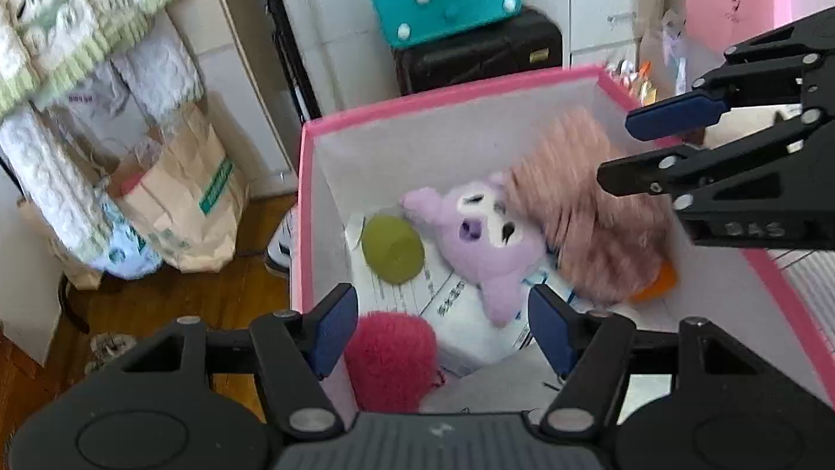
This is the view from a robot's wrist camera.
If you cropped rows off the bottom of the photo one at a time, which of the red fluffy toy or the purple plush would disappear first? the red fluffy toy
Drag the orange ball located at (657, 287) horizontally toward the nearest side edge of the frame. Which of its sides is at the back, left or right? left
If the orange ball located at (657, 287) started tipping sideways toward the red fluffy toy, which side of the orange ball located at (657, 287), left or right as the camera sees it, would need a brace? left
